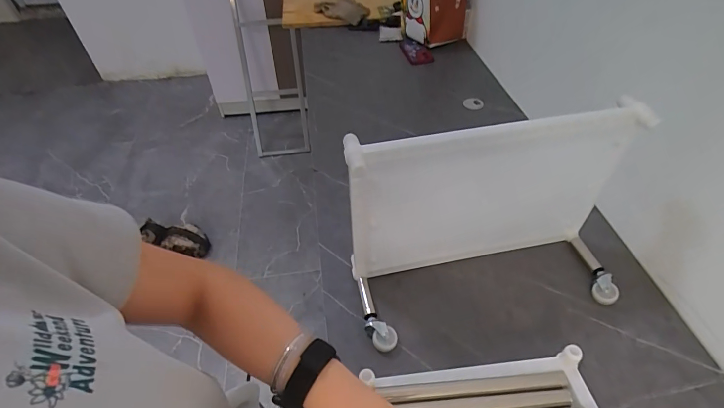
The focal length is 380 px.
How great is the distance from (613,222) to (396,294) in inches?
17.92

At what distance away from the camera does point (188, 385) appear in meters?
0.252

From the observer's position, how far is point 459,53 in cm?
126.8

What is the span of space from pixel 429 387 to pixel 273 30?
66.40 inches

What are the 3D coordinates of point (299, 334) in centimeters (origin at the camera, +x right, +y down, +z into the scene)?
(-5.6, 11.9, 34.3)

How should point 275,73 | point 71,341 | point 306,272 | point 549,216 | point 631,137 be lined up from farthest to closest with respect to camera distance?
1. point 275,73
2. point 306,272
3. point 549,216
4. point 631,137
5. point 71,341

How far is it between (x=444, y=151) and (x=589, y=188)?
30.4 centimetres

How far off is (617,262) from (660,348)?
155mm

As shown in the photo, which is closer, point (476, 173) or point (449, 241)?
point (476, 173)

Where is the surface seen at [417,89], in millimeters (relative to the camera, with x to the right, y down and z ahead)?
(183, -380, 1253)

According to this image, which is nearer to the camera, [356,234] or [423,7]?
[356,234]

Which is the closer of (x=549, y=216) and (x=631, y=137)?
(x=631, y=137)

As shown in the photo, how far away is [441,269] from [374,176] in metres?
0.289

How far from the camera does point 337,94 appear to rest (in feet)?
3.968

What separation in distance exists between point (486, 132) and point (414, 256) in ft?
0.851

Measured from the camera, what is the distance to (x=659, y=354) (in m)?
0.598

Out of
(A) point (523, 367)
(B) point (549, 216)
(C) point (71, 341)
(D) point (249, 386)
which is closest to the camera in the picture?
(C) point (71, 341)

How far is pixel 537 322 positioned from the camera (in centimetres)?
64.4

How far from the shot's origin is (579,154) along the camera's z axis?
576mm

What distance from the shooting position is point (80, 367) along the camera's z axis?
177 mm

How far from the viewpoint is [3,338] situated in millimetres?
163

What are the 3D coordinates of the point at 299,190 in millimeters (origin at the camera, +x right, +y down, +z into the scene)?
(-298, -65, 1800)

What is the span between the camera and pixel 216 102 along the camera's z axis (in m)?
2.200
